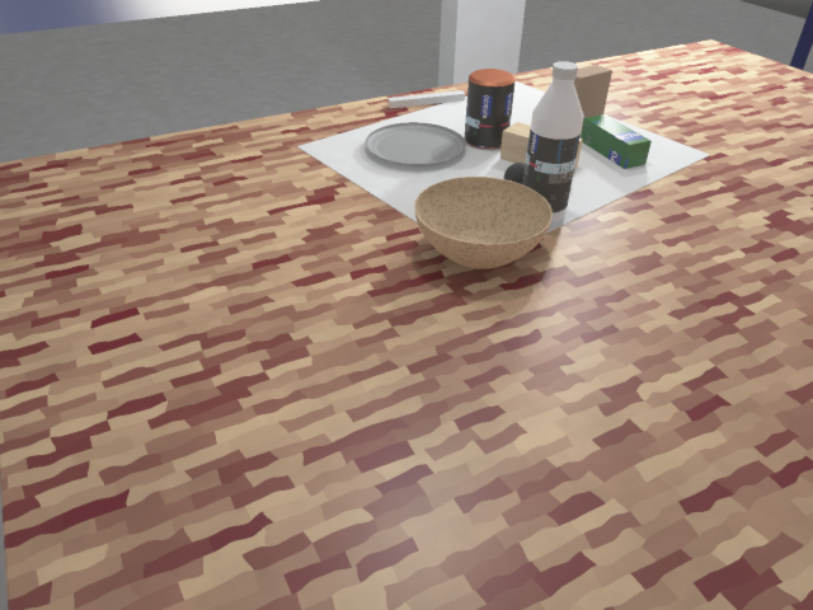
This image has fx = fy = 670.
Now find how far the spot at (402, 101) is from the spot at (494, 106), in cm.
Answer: 24.3
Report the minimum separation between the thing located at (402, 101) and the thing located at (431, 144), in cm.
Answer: 10.0
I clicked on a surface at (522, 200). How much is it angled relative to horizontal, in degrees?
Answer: 68
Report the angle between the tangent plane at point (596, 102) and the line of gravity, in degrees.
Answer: 0
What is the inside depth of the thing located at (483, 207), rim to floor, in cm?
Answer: 5.8
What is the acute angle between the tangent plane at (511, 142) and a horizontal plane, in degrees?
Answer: 90
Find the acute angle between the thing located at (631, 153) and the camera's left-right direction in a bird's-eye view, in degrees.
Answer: 66
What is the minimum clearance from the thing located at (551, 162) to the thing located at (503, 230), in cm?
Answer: 2.5
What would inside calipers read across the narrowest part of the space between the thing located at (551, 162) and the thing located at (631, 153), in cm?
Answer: 16.9
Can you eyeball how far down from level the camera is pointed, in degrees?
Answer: 37
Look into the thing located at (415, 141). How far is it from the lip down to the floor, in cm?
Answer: 0.9
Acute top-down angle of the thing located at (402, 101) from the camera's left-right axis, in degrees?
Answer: 18
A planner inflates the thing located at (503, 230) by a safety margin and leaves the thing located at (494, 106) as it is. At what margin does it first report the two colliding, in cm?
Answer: 21.7
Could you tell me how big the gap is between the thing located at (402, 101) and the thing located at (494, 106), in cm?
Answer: 14.7
